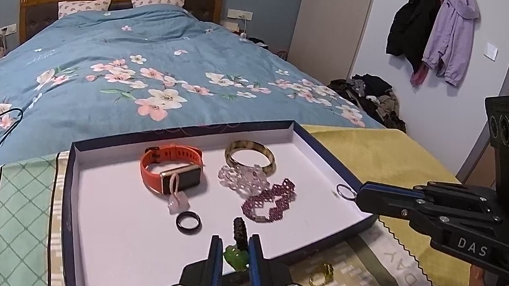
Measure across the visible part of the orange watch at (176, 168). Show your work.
Actual size ≈ 6.2 cm
Opposite edges: (140, 172), (202, 166)
Size in the image = √((202 - 140)² + (172 - 166)²) = 62 px
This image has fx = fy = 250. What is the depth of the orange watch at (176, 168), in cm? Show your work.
Distance from the camera = focal length · actual size / size in the image = 250 · 6.2 / 62 = 25.0 cm
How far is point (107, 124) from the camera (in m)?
0.431
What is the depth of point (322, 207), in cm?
27.2
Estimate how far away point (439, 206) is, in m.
0.124
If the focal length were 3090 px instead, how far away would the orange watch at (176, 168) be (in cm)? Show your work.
Distance from the camera = focal length · actual size / size in the image = 3090 · 6.2 / 62 = 309.0 cm
